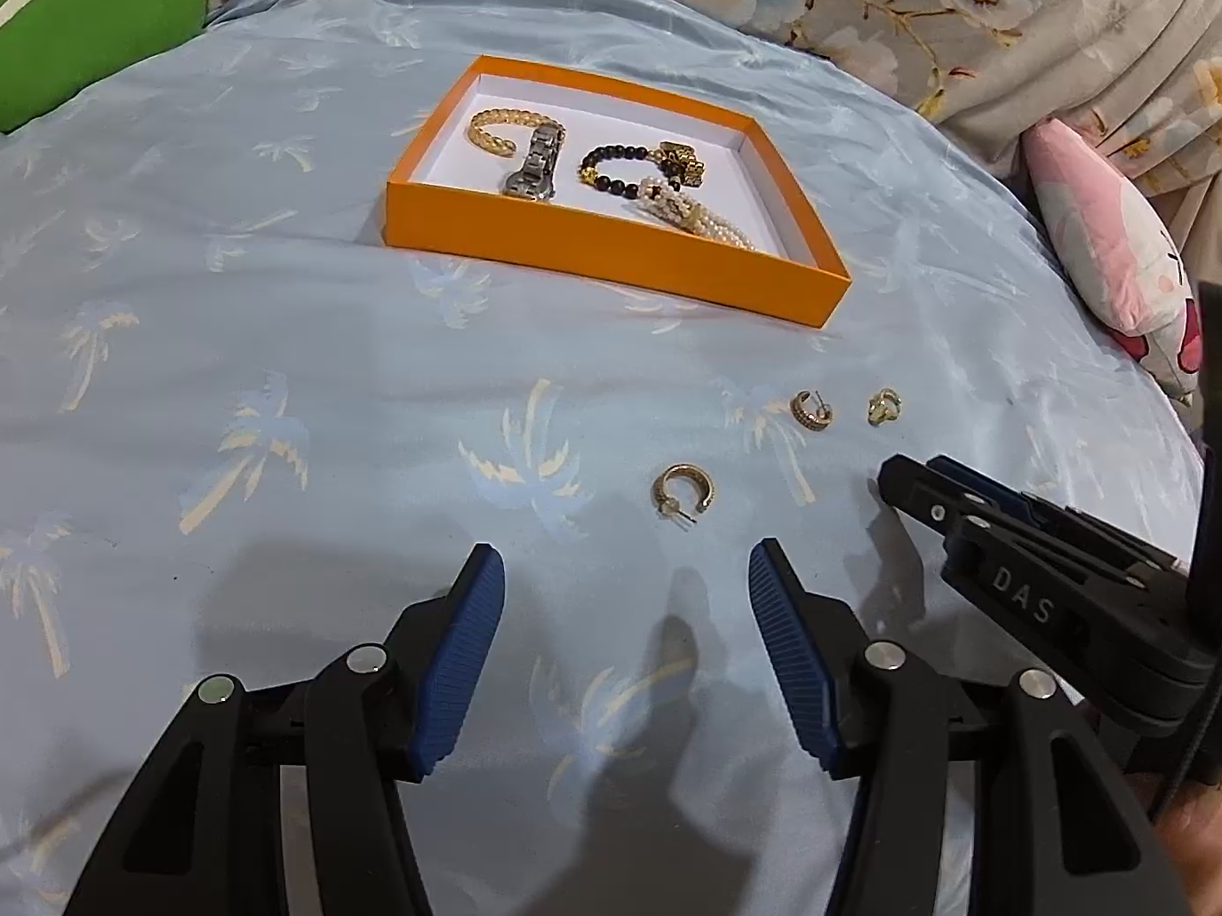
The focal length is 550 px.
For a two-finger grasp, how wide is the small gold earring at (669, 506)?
1.8 centimeters
